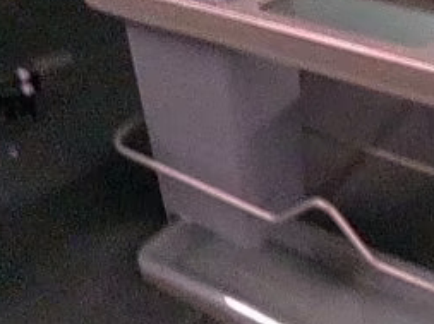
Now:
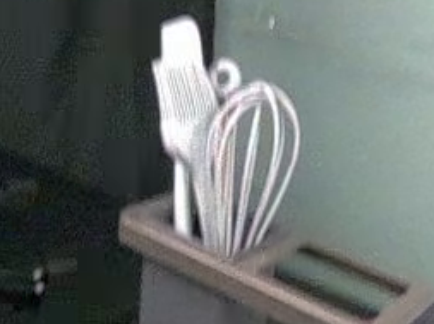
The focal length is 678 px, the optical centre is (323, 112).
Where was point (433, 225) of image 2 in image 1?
out of view
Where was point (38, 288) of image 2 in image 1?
[26, 90]
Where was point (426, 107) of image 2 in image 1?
out of view
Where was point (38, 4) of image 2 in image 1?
out of view
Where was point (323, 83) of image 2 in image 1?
out of view
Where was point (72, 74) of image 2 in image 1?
out of view
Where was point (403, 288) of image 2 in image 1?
out of view
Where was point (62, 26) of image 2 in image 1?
out of view
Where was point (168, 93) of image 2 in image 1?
out of view
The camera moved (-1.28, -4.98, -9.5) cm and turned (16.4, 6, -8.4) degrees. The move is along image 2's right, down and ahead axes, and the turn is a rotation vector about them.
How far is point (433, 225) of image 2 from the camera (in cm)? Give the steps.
Same point in image 1: out of view, so can't triangulate
Depth ≈ 88.8 cm
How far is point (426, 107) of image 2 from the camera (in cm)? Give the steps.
Same point in image 1: out of view, so can't triangulate
Depth ≈ 86.4 cm
